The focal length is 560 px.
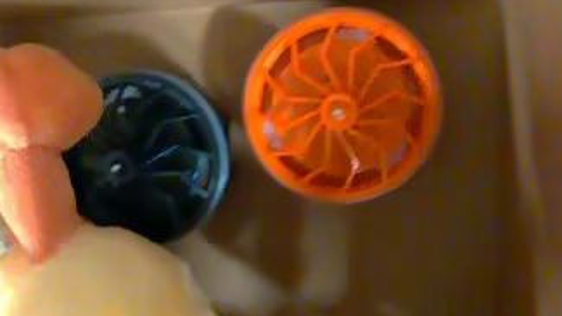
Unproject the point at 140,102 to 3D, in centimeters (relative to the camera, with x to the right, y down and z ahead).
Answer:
(-4.0, -1.6, 15.7)

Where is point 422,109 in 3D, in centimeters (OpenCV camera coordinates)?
(3.6, -1.2, 14.6)

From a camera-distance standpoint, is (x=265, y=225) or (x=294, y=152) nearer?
(x=294, y=152)

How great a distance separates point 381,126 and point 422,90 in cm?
1.4

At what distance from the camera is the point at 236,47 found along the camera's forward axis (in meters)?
0.17

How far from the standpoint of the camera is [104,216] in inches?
6.16

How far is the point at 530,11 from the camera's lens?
0.497 ft

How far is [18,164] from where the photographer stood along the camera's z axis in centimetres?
11.8

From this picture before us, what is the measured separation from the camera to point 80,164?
0.505ft

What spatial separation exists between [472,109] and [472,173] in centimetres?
1.9

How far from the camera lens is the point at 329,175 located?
0.15 m

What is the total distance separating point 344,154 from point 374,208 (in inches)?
1.36

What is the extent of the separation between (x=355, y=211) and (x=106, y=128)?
0.260ft

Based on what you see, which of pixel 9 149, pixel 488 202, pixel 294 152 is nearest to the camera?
pixel 9 149

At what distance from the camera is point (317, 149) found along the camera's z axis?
0.488 ft

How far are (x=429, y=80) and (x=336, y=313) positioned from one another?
8.1cm

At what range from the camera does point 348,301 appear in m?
0.18

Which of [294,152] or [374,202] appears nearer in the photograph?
[294,152]

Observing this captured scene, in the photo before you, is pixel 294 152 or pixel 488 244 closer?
pixel 294 152

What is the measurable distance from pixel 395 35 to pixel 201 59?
0.06m

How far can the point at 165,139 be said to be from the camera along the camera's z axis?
6.11 inches

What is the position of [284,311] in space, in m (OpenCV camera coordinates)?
(0.001, 0.051, 0.184)

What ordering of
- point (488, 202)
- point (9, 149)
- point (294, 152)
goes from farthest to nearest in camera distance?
point (488, 202) → point (294, 152) → point (9, 149)
